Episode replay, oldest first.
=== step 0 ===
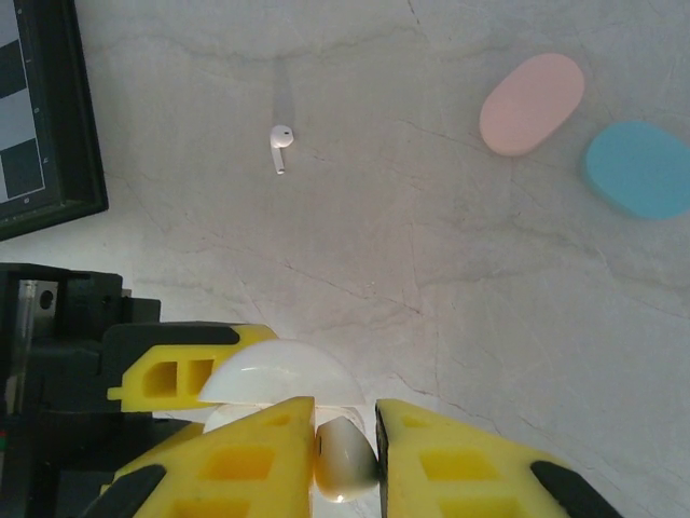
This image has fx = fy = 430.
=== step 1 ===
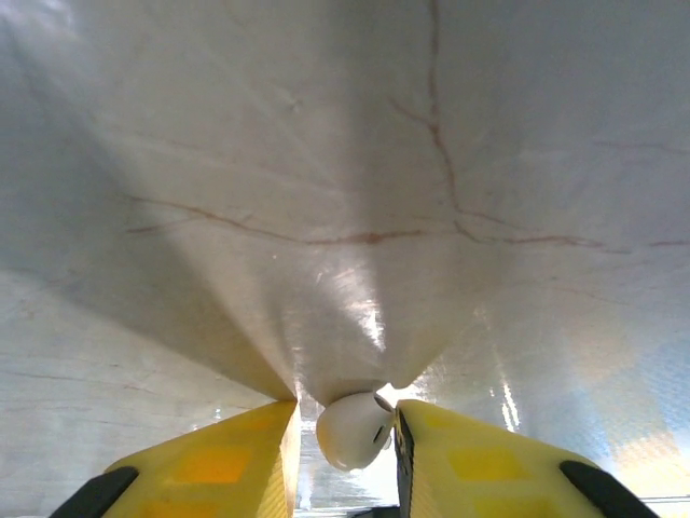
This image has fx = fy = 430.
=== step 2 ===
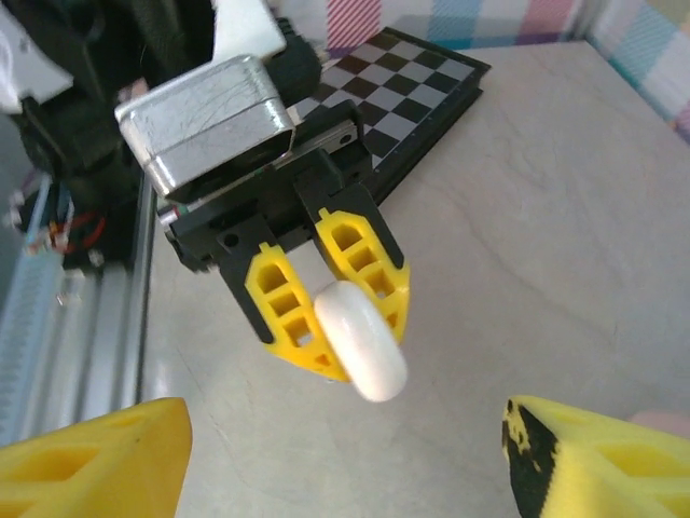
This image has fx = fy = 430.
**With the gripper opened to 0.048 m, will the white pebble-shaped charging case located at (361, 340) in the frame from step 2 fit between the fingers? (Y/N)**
Y.

